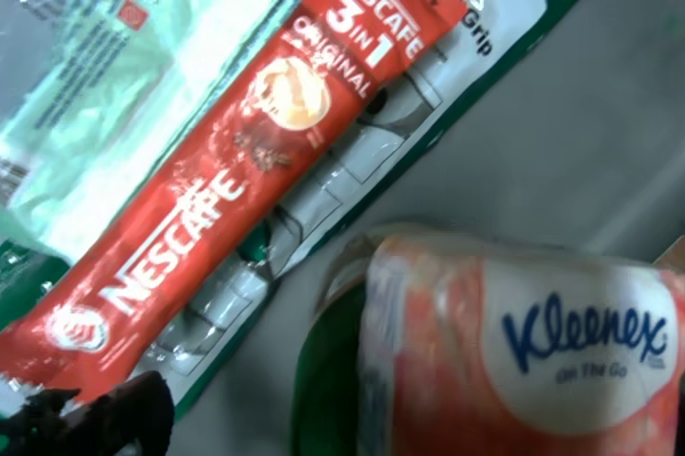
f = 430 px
What lateral correction lines the TCP up with the green packet at pixel (104, 71)?
Answer:
Best guess: 70 mm to the left.
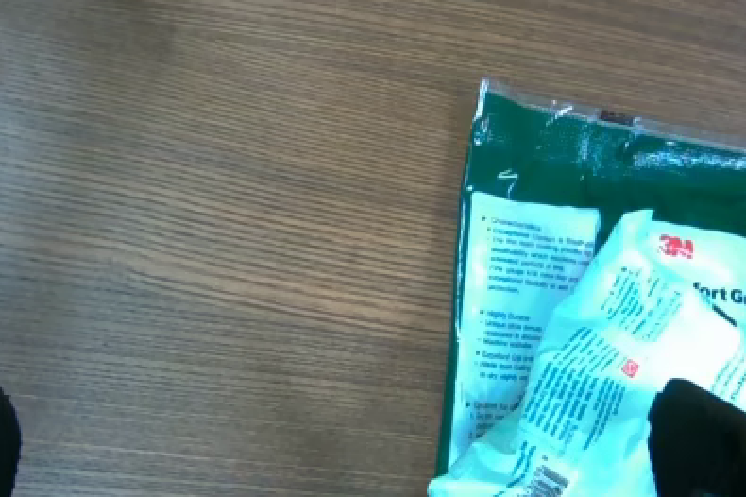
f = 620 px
What lateral correction lines the TCP up with the green packet?
Answer:
Best guess: 96 mm to the right.
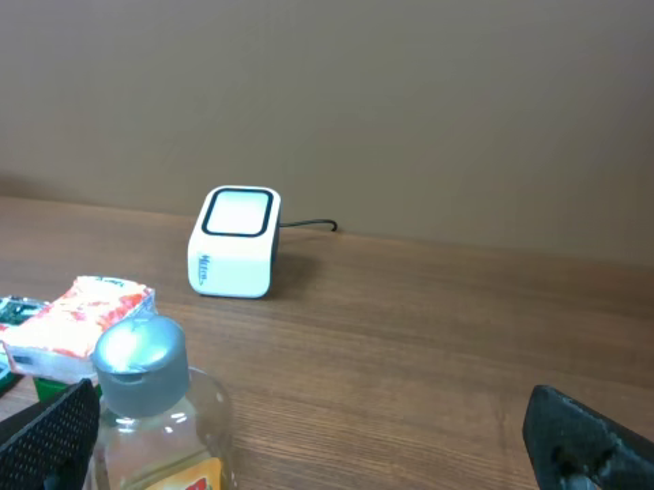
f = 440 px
What lateral correction lines the TCP up with the yellow bottle?
Answer:
Best guess: 55 mm to the left.
